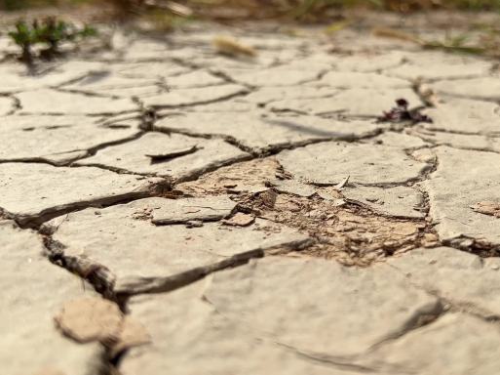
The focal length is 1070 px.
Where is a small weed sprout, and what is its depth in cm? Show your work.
Pixel: (47, 36)
Opposite edges: (14, 42), (96, 29)
Size in the image = sqrt((96 - 14)^2 + (42 - 29)^2) = 83 px
True size: about 8.0 cm
Depth = focal length * true size / size in the image = 1070 * 8.0 / 83 = 103.1 cm
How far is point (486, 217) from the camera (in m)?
0.611
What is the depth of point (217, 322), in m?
0.513
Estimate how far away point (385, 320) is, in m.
0.517
